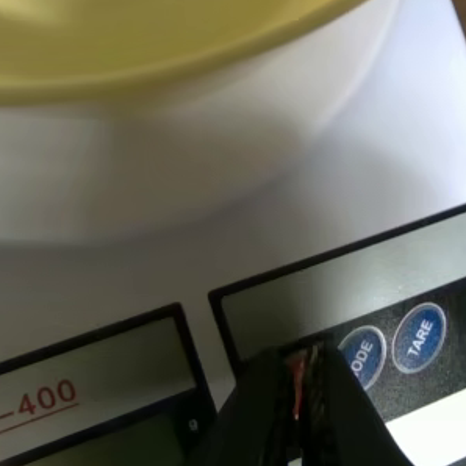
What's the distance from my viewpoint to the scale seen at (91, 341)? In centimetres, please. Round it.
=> I'd say 10 centimetres.
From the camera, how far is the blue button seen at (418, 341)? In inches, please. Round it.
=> The camera is 4 inches from the blue button seen at (418, 341).
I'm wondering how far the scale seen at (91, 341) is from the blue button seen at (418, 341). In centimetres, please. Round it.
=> Best guess: 7 centimetres.
